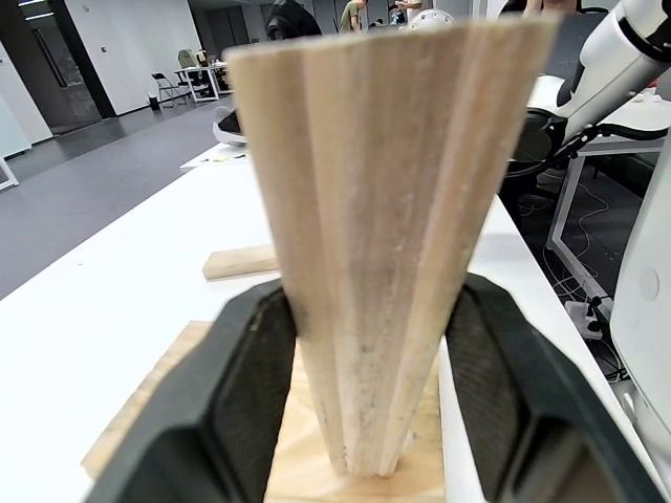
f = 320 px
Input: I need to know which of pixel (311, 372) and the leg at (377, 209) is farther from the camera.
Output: pixel (311, 372)
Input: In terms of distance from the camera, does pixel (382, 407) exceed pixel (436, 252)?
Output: Yes
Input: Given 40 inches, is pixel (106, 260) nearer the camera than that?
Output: Yes
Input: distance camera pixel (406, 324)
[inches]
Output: 3.1
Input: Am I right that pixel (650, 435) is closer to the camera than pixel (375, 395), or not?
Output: No
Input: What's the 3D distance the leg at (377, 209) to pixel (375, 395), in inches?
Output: 2.6
